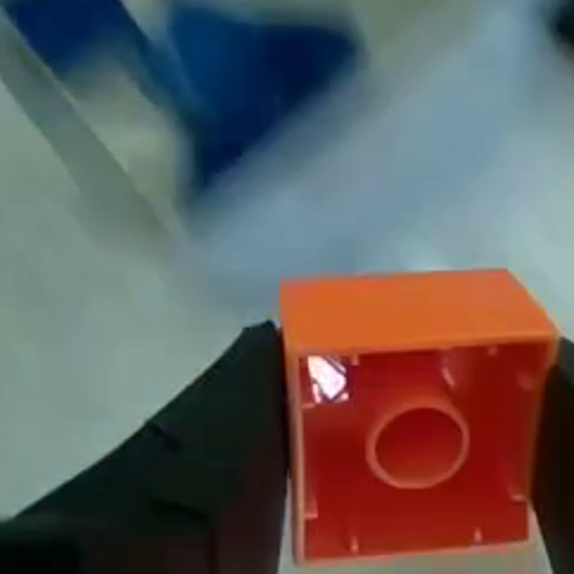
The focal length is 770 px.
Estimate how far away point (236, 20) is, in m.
0.23
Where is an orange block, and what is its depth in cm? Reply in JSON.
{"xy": [421, 349], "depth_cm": 8.7}
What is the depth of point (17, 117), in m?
0.27
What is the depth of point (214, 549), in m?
0.07
